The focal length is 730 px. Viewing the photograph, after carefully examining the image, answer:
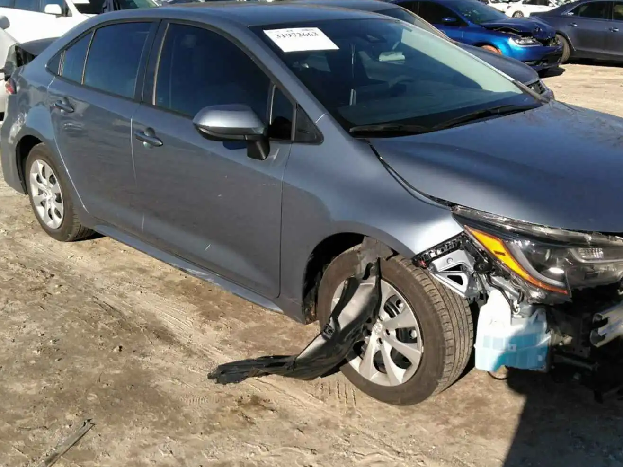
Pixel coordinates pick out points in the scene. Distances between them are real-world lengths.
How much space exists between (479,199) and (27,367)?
97.4 inches

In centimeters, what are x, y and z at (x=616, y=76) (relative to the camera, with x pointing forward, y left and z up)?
(1414, -602, 311)

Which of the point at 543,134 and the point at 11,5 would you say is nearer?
the point at 543,134

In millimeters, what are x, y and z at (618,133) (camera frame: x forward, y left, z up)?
(3703, -1592, 518)

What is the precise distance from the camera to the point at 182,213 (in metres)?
4.09

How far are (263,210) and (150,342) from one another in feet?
3.52

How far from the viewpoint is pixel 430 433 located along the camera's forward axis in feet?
10.4

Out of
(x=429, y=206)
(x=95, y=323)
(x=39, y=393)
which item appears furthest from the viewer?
(x=95, y=323)

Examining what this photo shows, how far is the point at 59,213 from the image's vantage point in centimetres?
542

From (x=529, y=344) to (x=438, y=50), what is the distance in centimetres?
222

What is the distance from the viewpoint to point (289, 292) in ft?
11.8

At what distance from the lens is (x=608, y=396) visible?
3.03 m

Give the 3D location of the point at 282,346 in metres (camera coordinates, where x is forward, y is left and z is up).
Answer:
(3.96, 0.15, -0.61)

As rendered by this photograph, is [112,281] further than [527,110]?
Yes

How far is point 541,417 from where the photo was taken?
321cm

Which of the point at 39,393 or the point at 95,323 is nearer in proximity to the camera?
the point at 39,393

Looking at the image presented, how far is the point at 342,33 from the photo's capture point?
4.06m

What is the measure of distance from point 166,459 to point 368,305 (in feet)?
3.49

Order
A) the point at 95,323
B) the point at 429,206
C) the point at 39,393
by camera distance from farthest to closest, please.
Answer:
1. the point at 95,323
2. the point at 39,393
3. the point at 429,206

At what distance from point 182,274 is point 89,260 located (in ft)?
2.49

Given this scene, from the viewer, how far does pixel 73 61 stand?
505 centimetres

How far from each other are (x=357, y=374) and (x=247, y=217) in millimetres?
947

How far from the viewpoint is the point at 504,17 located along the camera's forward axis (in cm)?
1371
